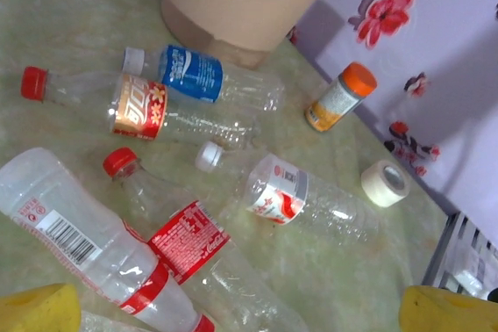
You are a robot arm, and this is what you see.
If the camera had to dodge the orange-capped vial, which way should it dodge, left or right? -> Left
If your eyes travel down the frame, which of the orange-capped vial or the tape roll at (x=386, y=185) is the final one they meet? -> The tape roll
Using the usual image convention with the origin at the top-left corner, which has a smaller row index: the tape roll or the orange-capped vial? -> The orange-capped vial
